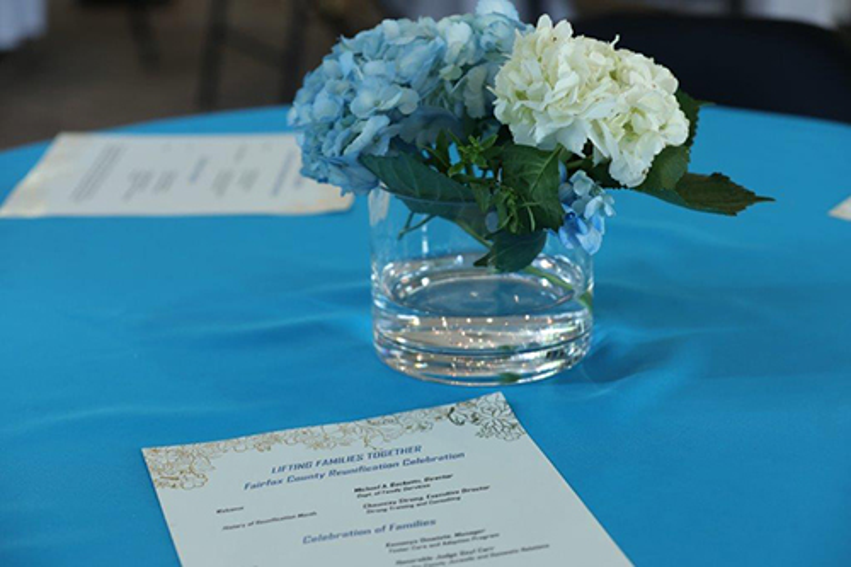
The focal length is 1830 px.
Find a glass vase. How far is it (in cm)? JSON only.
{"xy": [472, 302], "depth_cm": 122.0}
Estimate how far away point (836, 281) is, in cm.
135.9
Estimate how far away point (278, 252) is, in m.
1.47
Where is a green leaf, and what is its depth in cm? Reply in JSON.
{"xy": [708, 194], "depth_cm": 116.5}
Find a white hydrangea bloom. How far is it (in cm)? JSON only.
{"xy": [589, 99], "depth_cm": 108.6}
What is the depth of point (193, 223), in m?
1.53
